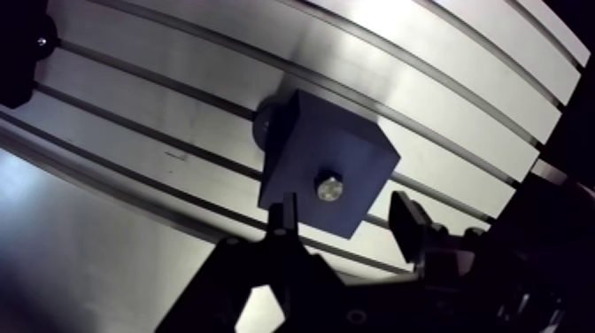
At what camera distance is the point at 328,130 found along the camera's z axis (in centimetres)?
21.1

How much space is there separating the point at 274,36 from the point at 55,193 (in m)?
0.276

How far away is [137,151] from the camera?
0.295m

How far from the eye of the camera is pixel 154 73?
0.883ft

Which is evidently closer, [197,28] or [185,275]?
[197,28]

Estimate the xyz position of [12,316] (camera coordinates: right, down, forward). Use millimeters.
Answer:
(-485, 262, 420)

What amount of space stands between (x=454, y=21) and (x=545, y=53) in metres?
0.107

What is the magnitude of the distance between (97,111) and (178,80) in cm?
9.1

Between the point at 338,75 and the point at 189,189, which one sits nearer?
the point at 338,75

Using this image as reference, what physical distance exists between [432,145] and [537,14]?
170mm

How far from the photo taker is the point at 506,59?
255 millimetres

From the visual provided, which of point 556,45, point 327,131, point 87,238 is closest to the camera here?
point 327,131

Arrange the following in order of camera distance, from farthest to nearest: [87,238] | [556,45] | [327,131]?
[87,238], [556,45], [327,131]

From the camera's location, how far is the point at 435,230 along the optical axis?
5.16 inches

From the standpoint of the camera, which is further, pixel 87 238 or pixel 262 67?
pixel 87 238

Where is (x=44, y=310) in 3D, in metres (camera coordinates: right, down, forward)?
(-0.373, 0.218, 0.398)

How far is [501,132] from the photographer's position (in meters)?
0.281

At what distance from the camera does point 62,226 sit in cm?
32.4

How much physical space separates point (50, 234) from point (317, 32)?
366 mm

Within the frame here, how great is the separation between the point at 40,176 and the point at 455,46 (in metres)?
0.423

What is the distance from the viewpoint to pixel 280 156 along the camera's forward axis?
21.9 cm

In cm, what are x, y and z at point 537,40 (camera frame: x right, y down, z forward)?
(23.8, -12.2, 23.6)

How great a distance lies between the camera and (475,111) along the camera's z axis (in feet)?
0.894
